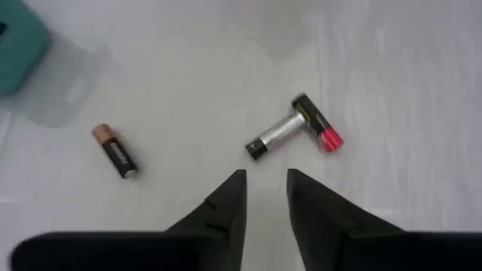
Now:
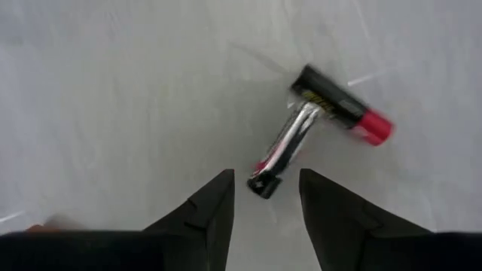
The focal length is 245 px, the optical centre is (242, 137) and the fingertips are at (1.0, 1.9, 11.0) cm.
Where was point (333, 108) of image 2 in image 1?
[310, 120]
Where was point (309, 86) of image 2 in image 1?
[300, 103]
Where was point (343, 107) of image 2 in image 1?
[316, 119]
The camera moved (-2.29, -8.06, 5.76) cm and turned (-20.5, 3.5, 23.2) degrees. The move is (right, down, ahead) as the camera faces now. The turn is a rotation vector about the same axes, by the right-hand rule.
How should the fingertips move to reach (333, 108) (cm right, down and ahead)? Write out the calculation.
In image 1: (310, 120)
Lens distortion: small
With the camera's turn undone = (310, 120) rotated by (20.5, -3.5, -23.2) degrees = (269, 3)
Disparity in y = 3 - 108 = -105 px
Pixels from centre = 3 - 137 = -134 px
Depth = (focal length · move down - pixels from centre · move ahead) / disparity = (245 · (-8.06) - (-134) · 5.76) / (-105) = (-1974.7 - (-771.84)) / (-105) = -1202.86 / (-105) = 11.5 cm
Right of the camera = (x - centre x) · depth / focal length = (333 - 242) · 11.5 / 245 = 4.3 cm
Down from the camera = (y - centre y) · depth / focal length = (108 - 137) · 11.5 / 245 = -1.4 cm
From the fingertips = (right, down, depth) - fingertips = (4.3, -1.4, 11.5) - (1.0, 1.9, 11.0) = (3.3, -3.3, 0.5) cm
Between the fingers? no
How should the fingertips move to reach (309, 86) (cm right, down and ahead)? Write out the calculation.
In image 1: (300, 103)
Lens distortion: small
With the camera's turn undone = (300, 103) rotated by (20.5, -3.5, -23.2) degrees = (252, -13)
Disparity in y = -13 - 86 = -99 px
Pixels from centre = -13 - 137 = -150 px
Depth = (focal length · move down - pixels from centre · move ahead) / disparity = (245 · (-8.06) - (-150) · 5.76) / (-99) = (-1974.7 - (-864)) / (-99) = -1110.7 / (-99) = 11.2 cm
Right of the camera = (x - centre x) · depth / focal length = (309 - 242) · 11.2 / 245 = 3.1 cm
Down from the camera = (y - centre y) · depth / focal length = (86 - 137) · 11.2 / 245 = -2.3 cm
From the fingertips = (right, down, depth) - fingertips = (3.1, -2.3, 11.2) - (1.0, 1.9, 11.0) = (2.1, -4.2, 0.2) cm
Between the fingers? no
